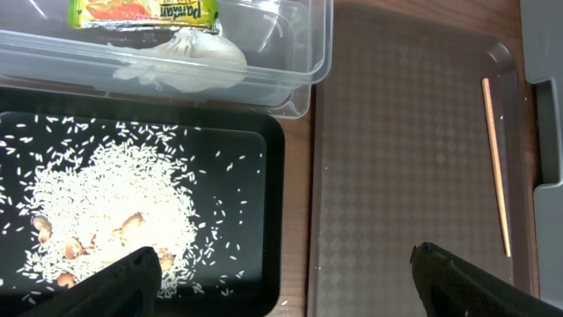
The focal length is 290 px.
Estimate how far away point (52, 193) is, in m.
0.255
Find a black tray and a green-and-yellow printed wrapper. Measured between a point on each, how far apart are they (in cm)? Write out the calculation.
Black tray: at (235, 133), depth ≈ 30.4 cm
Green-and-yellow printed wrapper: at (108, 13), depth ≈ 26.6 cm
Difference across the image ≈ 15.8 cm
Depth difference = 30.4 − 26.6 = 3.8 cm
Distance = √(difference across the image² + depth difference²) = √(15.8² + 3.8²) = 16.3 cm
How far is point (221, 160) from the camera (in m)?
0.296
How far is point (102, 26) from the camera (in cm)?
26.5
